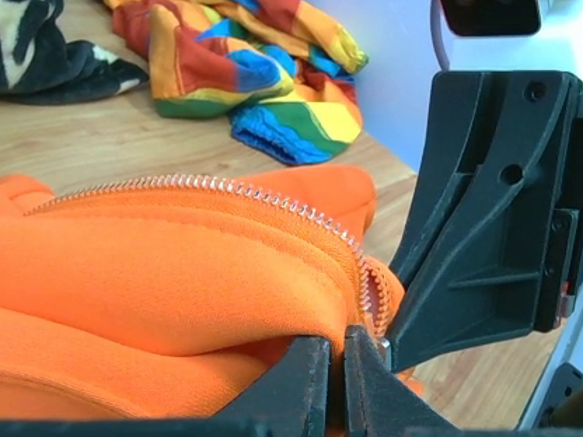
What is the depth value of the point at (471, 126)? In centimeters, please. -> 20.7 centimeters.
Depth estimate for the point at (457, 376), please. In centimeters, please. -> 46.1 centimeters.
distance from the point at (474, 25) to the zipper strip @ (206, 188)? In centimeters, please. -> 15.2 centimeters.
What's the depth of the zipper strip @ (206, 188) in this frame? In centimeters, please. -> 13.8 centimeters.
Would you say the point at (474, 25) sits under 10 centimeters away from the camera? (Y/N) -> N.
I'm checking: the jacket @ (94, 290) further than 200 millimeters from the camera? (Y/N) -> N.
